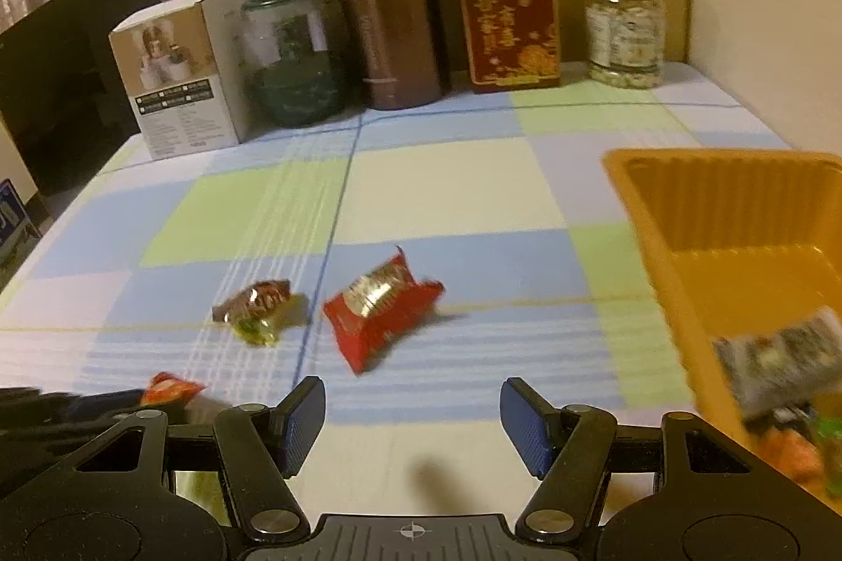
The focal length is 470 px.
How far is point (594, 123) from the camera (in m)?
0.429
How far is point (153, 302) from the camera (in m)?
0.324
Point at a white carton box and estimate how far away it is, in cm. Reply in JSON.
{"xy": [187, 74], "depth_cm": 45.2}
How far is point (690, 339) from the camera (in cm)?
15.4
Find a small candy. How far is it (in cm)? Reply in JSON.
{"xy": [259, 310], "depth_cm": 27.9}
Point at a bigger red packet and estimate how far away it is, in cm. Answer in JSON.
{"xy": [378, 317], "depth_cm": 25.1}
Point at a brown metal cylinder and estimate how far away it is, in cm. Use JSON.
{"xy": [394, 23], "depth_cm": 45.4}
